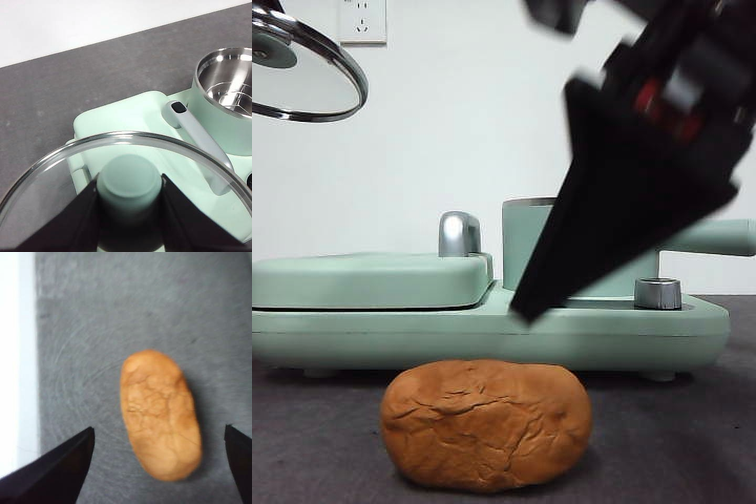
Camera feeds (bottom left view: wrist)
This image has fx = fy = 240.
(1) How far do the arm's fingertips sit from the potato at (160, 415)? No need to be exact. Answer in a sentence.
Solution: The potato at (160, 415) is 3 cm away.
